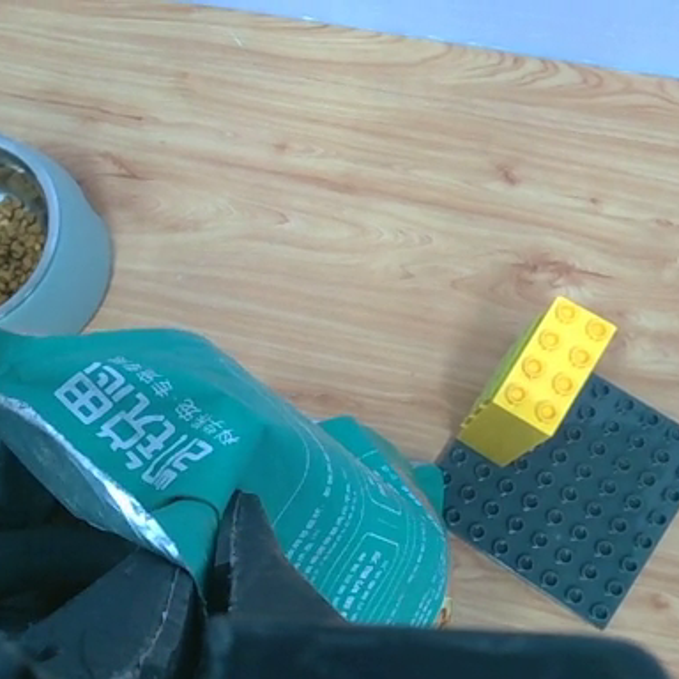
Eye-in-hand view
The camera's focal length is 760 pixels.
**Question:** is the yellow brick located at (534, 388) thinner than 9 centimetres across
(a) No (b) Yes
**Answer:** (b)

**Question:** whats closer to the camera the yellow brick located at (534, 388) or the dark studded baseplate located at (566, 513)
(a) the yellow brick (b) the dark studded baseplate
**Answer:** (a)

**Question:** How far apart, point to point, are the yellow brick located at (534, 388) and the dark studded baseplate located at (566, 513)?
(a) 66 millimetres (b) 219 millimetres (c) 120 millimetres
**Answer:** (c)

